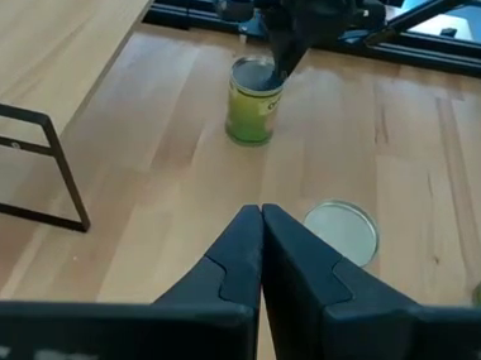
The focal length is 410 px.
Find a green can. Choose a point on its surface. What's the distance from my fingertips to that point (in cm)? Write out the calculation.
Where the fingertips would meet: at (256, 222), depth ≈ 11.0 cm
Green can: at (256, 85), depth ≈ 48.6 cm
Forward = object depth - fingertip depth = 48.6 - 11.0 = 37.6 cm
Right of the fingertips ≈ 3.4 cm
Down from the fingertips ≈ -9.6 cm
Distance = √(forward² + right² + down²) = √(37.6² + 3.4² + (-9.6)²) = 39.0 cm
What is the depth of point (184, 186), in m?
0.499
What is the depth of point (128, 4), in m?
0.481
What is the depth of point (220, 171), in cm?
51.6
